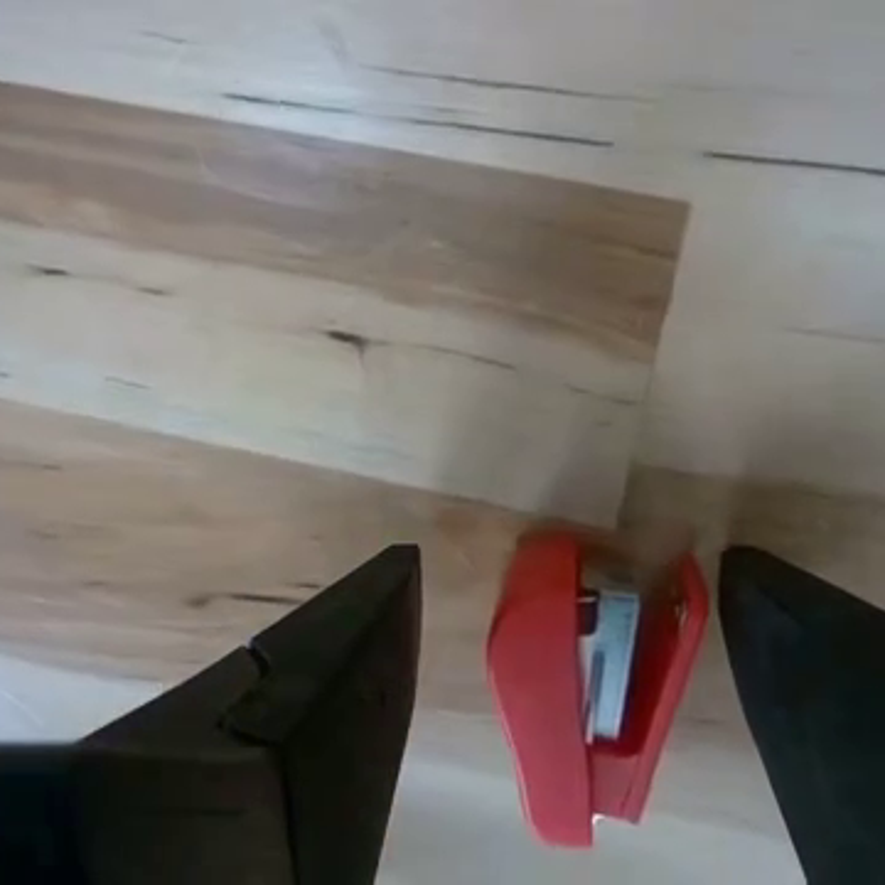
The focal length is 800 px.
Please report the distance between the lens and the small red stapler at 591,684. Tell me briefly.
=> The distance from the camera to the small red stapler at 591,684 is 4.0 in.
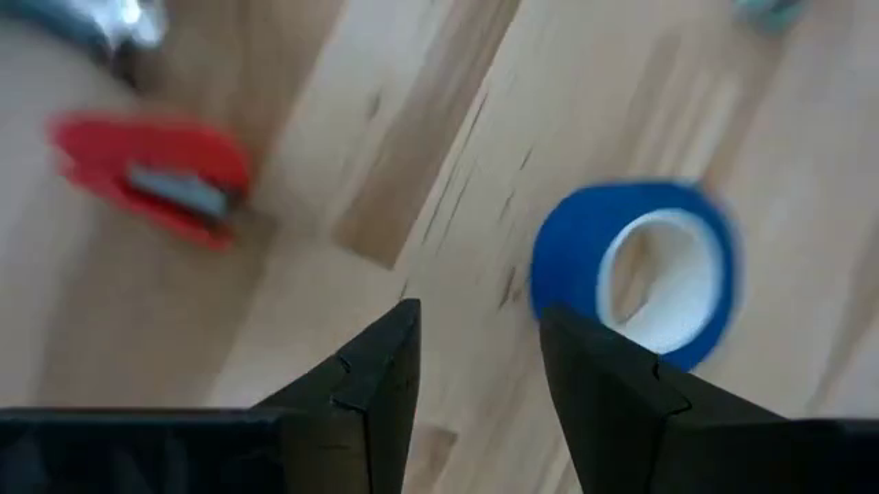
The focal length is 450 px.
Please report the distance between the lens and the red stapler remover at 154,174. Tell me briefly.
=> The distance from the camera to the red stapler remover at 154,174 is 4.0 in.
